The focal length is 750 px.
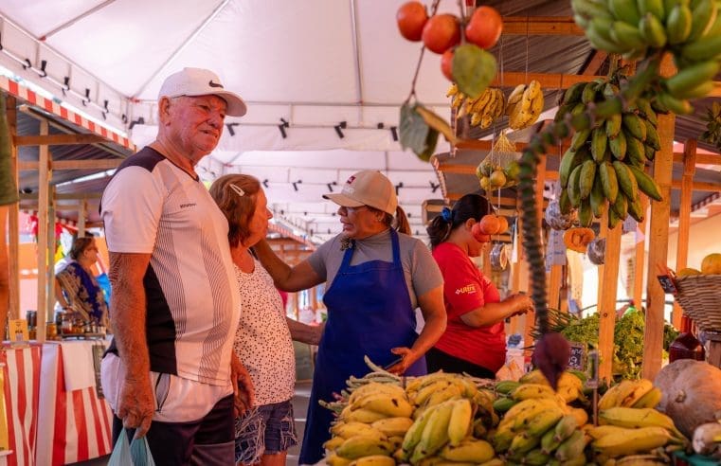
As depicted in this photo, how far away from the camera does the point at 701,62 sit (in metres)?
1.41

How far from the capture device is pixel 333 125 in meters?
8.12

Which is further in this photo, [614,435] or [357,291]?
[357,291]

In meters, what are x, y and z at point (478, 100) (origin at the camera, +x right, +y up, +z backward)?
(0.67, 0.75, -4.23)

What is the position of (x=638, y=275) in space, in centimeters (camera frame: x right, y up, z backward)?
(203, -31, -548)

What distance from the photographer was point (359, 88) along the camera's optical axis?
7941 millimetres

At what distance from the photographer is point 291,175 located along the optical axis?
1230 centimetres

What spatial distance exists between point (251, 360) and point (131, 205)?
105cm

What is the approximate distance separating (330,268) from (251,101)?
190 inches

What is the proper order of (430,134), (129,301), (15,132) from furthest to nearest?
(15,132), (129,301), (430,134)

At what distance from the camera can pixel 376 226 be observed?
3.55m

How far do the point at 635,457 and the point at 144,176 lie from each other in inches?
67.2

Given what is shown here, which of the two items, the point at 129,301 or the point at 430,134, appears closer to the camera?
the point at 430,134

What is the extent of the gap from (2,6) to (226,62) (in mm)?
2264

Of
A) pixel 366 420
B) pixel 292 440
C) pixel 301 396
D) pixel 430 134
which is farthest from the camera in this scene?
pixel 301 396

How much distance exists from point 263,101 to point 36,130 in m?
2.36

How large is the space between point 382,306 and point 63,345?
3.57 m

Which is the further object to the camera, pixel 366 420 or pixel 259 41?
pixel 259 41

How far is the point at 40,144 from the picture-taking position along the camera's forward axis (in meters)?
5.74

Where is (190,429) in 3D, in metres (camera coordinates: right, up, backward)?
(-0.59, -0.68, -2.61)

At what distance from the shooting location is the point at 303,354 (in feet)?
39.6

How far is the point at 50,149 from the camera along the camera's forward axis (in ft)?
27.3

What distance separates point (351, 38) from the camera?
22.4 feet
